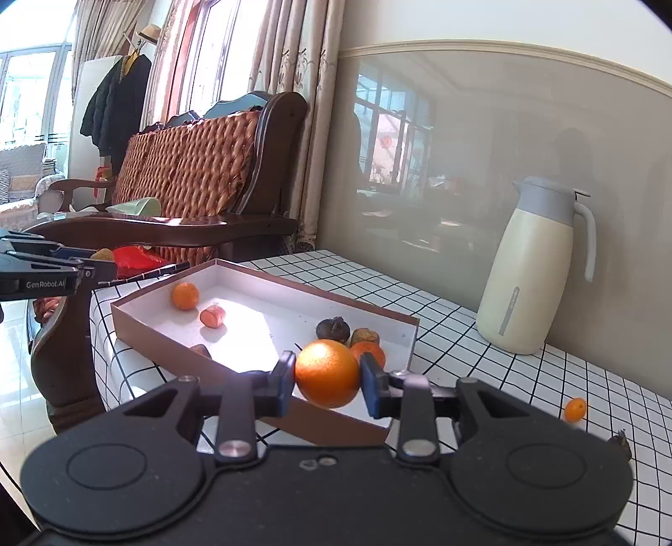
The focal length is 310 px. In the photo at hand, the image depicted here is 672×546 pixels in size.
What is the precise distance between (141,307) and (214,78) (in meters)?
1.54

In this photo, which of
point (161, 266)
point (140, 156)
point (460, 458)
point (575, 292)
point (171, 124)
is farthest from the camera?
point (140, 156)

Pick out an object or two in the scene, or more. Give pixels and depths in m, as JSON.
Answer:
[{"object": "cream jug", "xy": [534, 269], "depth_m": 0.392}, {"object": "big orange", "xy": [328, 373], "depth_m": 0.122}]

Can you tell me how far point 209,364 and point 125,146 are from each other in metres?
2.34

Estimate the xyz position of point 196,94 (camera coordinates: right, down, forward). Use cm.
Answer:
(-87.2, -125.0, 162.8)

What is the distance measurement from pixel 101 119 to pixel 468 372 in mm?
2660

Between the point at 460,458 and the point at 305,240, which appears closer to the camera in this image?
the point at 460,458

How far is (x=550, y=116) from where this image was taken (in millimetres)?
415

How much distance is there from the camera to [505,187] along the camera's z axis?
0.52 meters

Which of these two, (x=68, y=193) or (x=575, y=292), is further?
(x=68, y=193)

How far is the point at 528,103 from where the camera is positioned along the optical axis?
1.436 feet

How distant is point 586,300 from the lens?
435 millimetres

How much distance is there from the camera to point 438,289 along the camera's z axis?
0.65 metres

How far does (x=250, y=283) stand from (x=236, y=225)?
23.7 cm

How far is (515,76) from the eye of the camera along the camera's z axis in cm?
43.6

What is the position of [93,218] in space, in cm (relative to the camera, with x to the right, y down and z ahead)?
(-40.9, -11.8, 41.9)

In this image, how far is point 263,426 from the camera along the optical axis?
10.13 inches

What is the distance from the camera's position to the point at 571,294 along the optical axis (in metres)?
0.46
